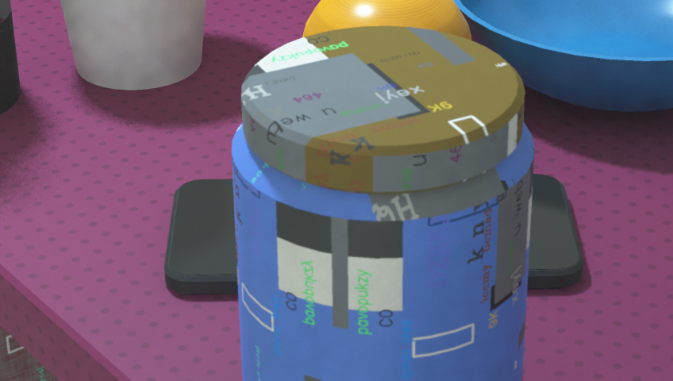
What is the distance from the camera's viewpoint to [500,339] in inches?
19.76

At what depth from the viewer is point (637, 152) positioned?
703 millimetres

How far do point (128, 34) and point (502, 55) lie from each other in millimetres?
161

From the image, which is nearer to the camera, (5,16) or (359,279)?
(359,279)

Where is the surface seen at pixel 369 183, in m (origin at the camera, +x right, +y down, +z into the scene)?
(0.009, -0.002, 0.462)

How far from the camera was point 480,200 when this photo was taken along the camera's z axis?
1.546 ft

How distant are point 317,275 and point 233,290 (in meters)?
0.139

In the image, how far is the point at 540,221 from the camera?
0.640m

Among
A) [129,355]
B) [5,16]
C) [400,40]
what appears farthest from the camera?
[5,16]

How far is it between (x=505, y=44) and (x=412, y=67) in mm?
208

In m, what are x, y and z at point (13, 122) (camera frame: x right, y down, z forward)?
(-0.137, -0.029, 0.732)

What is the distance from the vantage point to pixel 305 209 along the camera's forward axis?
0.469 metres

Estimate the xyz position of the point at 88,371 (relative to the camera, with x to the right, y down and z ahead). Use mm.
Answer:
(-85, 62, 593)

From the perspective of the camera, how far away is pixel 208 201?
65.6 cm

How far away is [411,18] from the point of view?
26.61 inches

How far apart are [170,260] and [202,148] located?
0.101 meters

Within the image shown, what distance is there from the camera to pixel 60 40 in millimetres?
804

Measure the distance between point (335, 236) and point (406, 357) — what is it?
1.72 inches

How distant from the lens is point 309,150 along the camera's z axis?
0.463 m

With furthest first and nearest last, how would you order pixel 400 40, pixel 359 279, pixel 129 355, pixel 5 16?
pixel 5 16
pixel 129 355
pixel 400 40
pixel 359 279

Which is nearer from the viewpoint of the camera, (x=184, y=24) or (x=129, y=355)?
(x=129, y=355)
